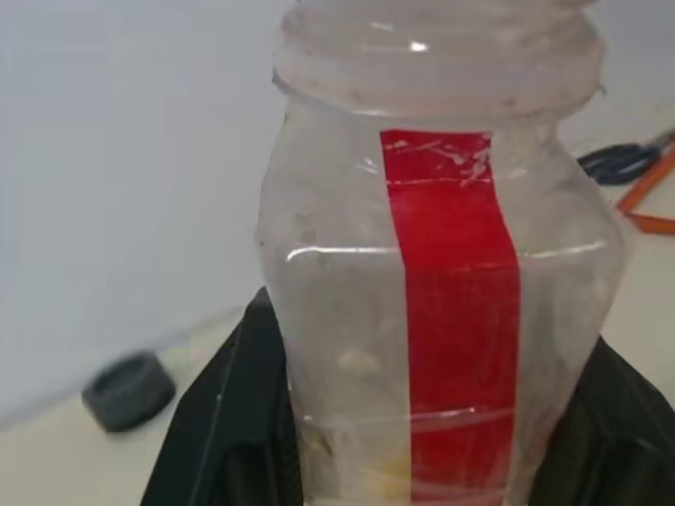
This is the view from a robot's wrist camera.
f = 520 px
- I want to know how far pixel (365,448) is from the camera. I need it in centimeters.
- 6.4 centimeters
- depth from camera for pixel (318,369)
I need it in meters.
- 0.062 meters
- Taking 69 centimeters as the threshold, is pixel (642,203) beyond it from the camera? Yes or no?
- No
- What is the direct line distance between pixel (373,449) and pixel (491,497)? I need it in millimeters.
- 17 millimeters
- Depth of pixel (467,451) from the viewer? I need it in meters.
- 0.062 meters
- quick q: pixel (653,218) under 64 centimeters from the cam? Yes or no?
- Yes
